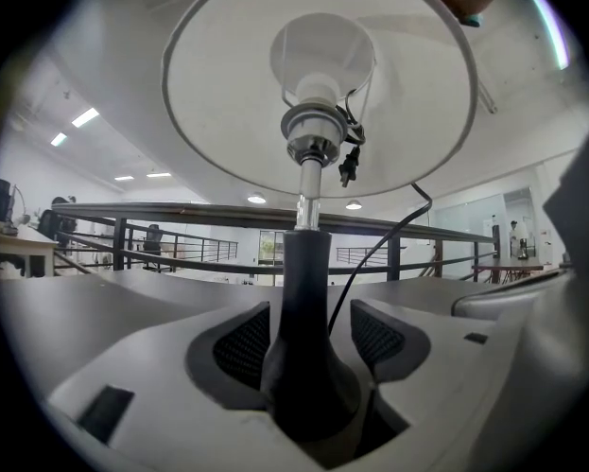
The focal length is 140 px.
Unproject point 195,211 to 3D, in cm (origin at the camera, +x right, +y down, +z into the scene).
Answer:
(-37.9, -9.3, 48.3)

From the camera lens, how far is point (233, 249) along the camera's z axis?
17.698 ft

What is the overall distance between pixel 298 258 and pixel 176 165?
3196mm

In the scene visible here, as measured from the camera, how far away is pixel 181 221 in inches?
19.08

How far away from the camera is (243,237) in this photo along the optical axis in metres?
5.57

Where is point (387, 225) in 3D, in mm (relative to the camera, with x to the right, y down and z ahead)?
(421, -47, 576)

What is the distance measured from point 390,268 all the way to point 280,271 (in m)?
0.51

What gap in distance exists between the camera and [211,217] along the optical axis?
0.49 metres

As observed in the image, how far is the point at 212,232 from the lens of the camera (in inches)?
174.30

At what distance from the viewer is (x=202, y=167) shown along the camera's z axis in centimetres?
273.7

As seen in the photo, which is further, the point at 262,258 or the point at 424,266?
the point at 262,258

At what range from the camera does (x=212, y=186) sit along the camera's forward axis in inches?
131.12

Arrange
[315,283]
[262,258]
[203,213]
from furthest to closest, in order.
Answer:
[262,258], [203,213], [315,283]

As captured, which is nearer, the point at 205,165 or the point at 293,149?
the point at 293,149

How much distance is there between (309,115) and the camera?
10.7cm

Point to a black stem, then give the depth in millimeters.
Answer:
(306, 279), 98 millimeters

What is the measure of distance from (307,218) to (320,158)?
0.182ft

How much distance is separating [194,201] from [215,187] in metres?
1.60
